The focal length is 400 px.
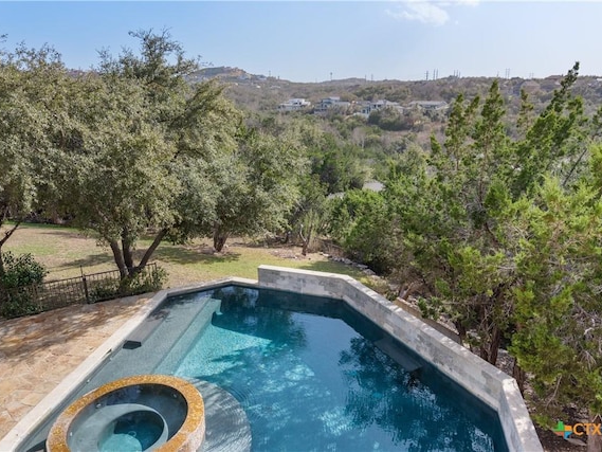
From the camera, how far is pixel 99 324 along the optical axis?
34.7ft

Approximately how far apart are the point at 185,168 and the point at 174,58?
5.07m

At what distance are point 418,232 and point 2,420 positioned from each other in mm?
8631

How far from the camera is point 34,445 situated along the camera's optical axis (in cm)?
674

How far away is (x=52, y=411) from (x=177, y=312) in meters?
4.84

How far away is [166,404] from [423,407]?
202 inches

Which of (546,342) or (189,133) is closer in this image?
(546,342)

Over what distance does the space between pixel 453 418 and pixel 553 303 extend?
3.66 meters

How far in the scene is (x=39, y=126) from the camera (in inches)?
329

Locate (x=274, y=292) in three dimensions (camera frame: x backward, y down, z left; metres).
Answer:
(-14.03, 2.34, 0.93)

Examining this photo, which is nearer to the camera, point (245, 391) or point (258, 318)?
point (245, 391)

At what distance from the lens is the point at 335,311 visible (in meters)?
12.8

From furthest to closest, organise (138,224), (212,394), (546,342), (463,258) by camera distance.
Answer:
(138,224)
(212,394)
(463,258)
(546,342)

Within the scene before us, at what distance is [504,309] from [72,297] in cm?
1167

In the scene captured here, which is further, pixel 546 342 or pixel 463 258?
pixel 463 258

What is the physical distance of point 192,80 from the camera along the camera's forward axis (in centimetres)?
1529

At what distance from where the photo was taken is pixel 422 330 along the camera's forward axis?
942 cm

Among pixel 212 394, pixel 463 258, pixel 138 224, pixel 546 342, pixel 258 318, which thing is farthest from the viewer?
pixel 258 318

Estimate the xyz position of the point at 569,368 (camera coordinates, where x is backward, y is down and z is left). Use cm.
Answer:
(-575, 207, -390)

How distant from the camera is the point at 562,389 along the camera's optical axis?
5962 millimetres

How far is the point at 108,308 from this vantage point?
11.6m

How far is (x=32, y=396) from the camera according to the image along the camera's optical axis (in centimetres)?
766

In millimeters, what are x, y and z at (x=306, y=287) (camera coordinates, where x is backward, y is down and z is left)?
(-13624, 2090, -180)
